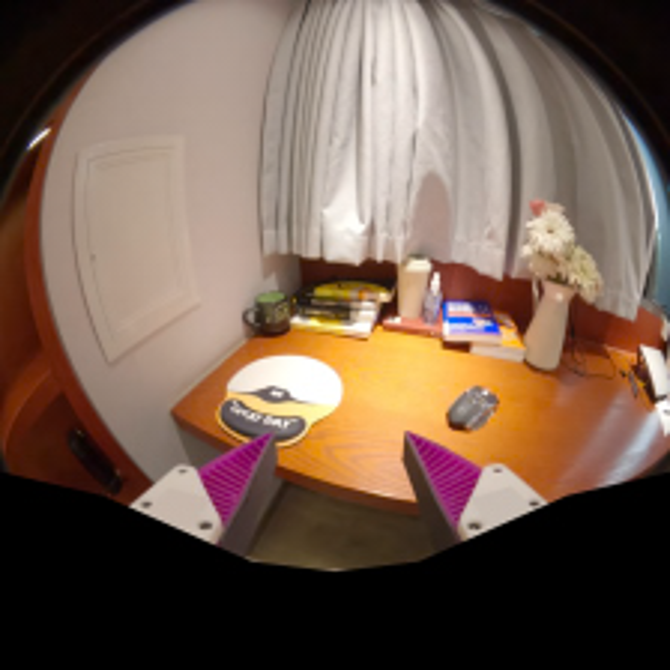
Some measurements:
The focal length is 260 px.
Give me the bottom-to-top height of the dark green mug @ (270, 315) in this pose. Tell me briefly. I'd say 10.1cm.
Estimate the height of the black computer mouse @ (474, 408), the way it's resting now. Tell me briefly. I'd say 3.9cm.
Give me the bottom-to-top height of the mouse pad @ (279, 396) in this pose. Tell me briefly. It stands 2.3cm high.
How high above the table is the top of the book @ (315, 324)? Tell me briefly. Its top is 3.1cm up.
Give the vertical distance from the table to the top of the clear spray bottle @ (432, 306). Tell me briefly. Its top is 14.1cm up.
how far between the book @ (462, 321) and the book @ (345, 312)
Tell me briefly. Close to 30.6cm.
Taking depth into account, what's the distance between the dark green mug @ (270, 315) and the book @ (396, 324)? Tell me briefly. 32.3cm or so.
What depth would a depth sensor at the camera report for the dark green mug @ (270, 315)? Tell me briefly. Looks like 64.1cm.
